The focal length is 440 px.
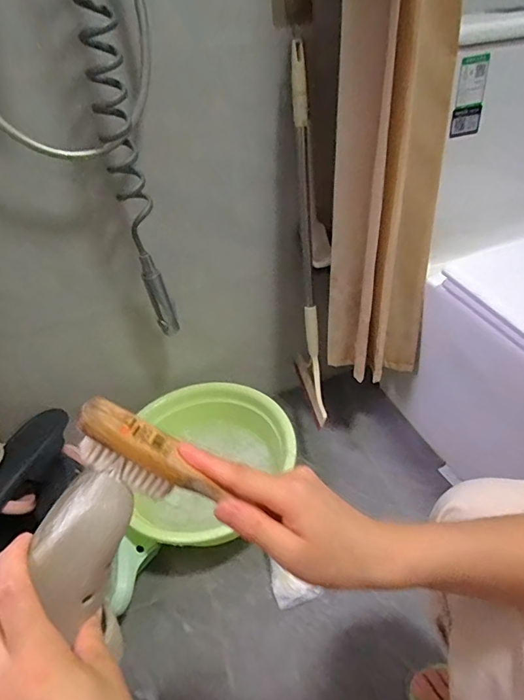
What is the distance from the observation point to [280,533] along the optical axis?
29.7 centimetres

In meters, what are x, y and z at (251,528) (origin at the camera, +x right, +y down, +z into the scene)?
(-0.007, 0.120, 0.299)

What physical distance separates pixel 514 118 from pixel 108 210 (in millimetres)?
762

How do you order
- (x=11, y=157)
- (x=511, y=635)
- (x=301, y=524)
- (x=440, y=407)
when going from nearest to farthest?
(x=301, y=524), (x=511, y=635), (x=11, y=157), (x=440, y=407)

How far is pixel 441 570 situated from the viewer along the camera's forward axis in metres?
0.307

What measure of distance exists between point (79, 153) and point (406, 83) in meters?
0.469

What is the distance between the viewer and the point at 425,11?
556 mm

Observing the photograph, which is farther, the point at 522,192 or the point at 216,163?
the point at 522,192

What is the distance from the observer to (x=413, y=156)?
0.661 metres

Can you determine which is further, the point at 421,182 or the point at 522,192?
the point at 522,192

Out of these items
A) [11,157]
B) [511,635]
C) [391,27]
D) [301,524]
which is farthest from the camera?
[11,157]

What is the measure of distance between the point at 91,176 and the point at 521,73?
68.9cm

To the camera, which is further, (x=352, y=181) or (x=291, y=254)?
(x=291, y=254)

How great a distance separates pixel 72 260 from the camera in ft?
2.633

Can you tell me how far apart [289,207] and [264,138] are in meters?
0.125

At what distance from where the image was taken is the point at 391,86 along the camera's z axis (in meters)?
0.605

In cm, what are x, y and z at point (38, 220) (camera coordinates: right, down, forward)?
(-37.2, -21.6, 74.0)

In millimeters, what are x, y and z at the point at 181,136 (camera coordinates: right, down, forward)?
(-139, -368, 766)

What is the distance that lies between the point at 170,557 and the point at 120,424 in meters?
0.622

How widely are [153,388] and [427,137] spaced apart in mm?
740

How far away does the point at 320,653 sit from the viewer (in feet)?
2.272

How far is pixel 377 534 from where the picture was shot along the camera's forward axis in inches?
12.33

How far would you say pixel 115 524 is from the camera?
0.280m
